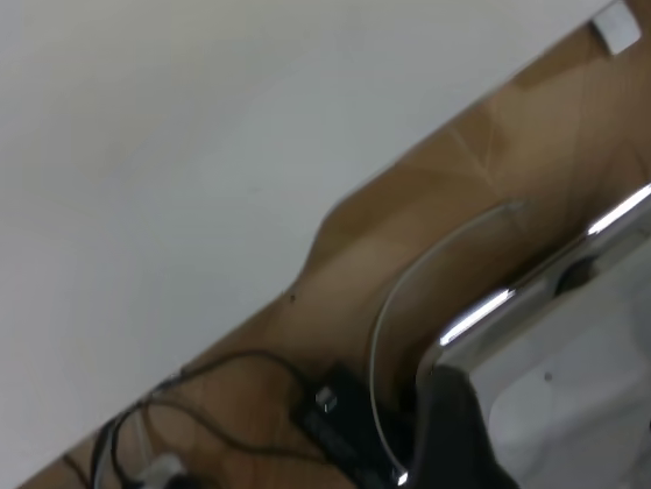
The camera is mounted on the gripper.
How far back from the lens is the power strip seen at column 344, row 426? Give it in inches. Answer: 45.2
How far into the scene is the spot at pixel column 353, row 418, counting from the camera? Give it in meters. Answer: 1.150
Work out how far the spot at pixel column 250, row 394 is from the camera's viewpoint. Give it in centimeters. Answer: 117.3
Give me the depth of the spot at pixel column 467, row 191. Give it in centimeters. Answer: 122.6
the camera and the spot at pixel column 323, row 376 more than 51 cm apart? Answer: Yep
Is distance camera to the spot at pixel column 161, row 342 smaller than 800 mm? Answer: Yep
